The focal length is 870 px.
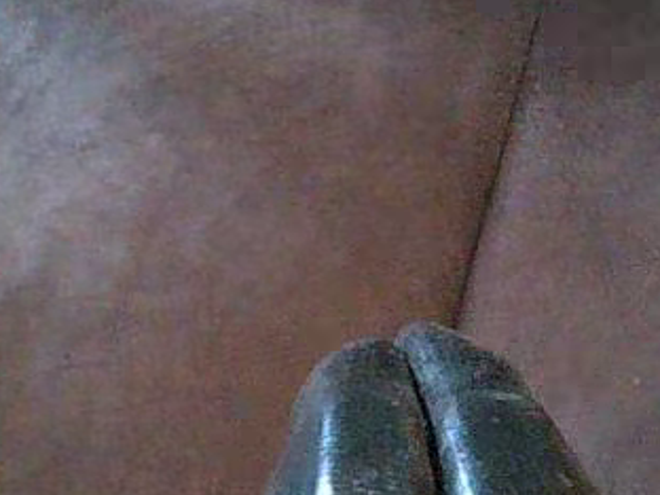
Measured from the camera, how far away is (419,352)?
0.09 metres

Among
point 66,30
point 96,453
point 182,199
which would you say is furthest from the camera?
point 66,30

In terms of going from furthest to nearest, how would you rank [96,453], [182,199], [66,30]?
[66,30], [182,199], [96,453]

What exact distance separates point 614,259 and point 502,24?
13.1 cm

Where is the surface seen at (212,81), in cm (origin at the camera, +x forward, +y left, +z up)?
(37.8, 5.1, 7.1)

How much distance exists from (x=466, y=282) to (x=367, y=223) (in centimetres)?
4.5

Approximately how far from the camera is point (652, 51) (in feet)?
1.19

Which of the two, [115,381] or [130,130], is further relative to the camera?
[130,130]

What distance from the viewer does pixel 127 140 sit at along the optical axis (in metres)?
0.36

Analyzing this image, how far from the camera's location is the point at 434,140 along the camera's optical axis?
35.4 cm

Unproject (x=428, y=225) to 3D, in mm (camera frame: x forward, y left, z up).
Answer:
(334, -37, 8)

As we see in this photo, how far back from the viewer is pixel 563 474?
0.07m

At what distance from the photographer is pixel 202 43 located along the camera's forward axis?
392 millimetres

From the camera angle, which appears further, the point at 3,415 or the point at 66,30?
the point at 66,30

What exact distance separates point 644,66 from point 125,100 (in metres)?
0.22

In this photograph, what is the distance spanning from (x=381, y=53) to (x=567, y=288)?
136 millimetres

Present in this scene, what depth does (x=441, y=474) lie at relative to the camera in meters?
0.07

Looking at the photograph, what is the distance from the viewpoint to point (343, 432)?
7.0 cm

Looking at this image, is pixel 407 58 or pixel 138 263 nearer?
pixel 138 263

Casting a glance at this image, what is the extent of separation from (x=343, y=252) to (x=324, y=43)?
0.350 feet

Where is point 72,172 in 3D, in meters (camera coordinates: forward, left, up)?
(0.359, 0.106, 0.031)

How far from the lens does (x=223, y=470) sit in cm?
29.6

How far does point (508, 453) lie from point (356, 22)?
344 mm
